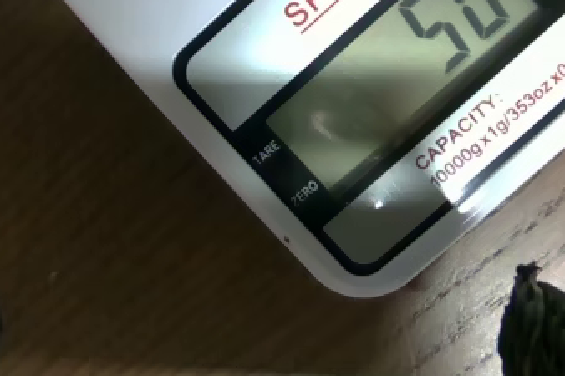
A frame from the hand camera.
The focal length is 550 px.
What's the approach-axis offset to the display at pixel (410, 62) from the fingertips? 24 millimetres
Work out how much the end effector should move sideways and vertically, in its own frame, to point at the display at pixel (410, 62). right 30 millimetres, up 38 millimetres
